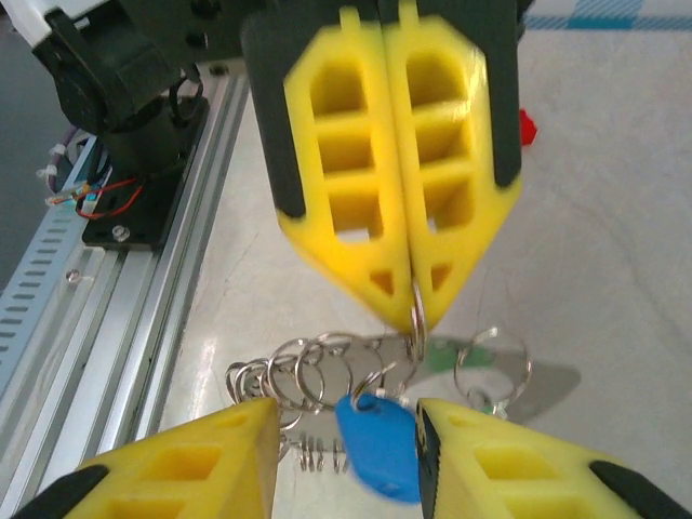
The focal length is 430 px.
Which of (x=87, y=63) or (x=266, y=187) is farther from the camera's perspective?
(x=266, y=187)

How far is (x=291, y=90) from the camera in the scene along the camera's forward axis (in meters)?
0.079

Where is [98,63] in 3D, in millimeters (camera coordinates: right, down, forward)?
(-162, -132, 281)

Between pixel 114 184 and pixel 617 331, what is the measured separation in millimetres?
431

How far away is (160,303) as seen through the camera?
33.1 cm

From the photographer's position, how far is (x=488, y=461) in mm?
70

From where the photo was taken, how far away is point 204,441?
0.071 m

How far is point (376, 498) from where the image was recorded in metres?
0.256

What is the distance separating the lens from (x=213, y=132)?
435 millimetres

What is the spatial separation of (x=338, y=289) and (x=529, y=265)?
0.157 m

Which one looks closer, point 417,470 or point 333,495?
point 417,470

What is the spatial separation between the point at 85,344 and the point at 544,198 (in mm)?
400

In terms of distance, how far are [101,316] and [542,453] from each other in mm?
341

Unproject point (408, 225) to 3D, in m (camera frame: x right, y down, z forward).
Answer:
(0.014, -0.007, 0.086)

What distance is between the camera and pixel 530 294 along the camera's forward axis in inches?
13.02

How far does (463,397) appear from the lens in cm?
28.8

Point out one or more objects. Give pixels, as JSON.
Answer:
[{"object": "blue-headed key", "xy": [381, 443]}, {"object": "keyring wire", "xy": [416, 317]}]

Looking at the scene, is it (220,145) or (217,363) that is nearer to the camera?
(217,363)
